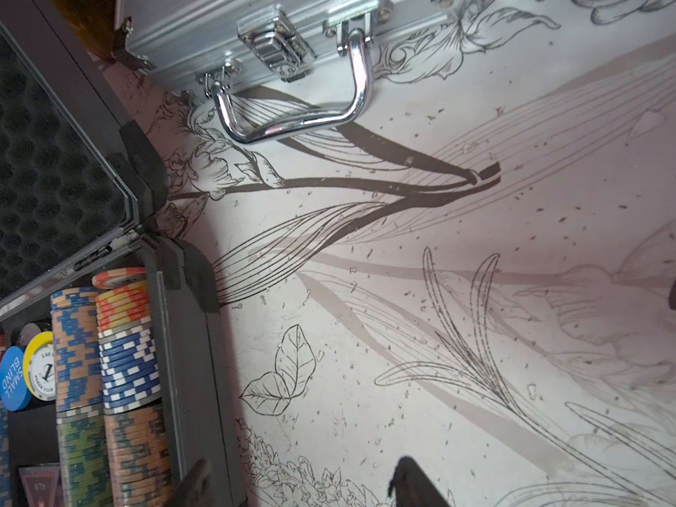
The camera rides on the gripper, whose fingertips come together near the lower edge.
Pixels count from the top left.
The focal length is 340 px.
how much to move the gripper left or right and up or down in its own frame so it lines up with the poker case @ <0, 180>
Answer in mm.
227 millimetres to the left, 44 millimetres up.
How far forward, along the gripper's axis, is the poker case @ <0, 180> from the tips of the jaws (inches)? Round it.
About 8 inches.
